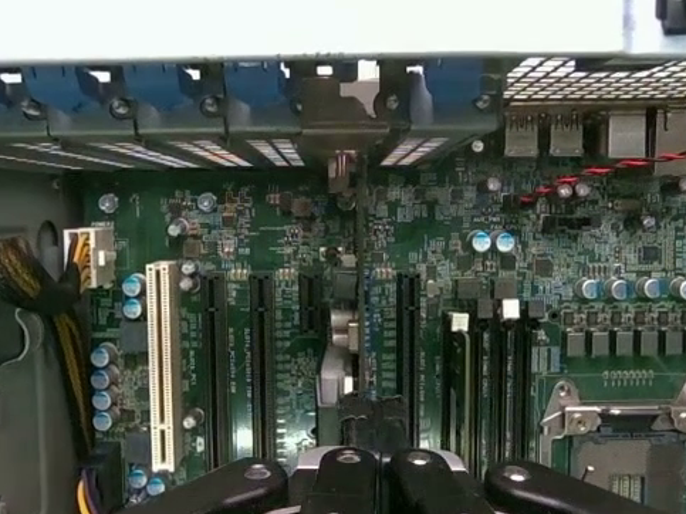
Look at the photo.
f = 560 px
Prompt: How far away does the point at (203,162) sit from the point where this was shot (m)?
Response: 0.201 metres

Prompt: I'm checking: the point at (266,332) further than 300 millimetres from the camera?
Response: No

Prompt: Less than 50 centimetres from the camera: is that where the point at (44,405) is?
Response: Yes

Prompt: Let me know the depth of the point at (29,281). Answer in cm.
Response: 16.8 centimetres

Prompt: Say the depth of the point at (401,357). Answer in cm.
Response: 23.7 centimetres

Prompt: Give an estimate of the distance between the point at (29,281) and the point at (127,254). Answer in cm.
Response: 6.5 centimetres

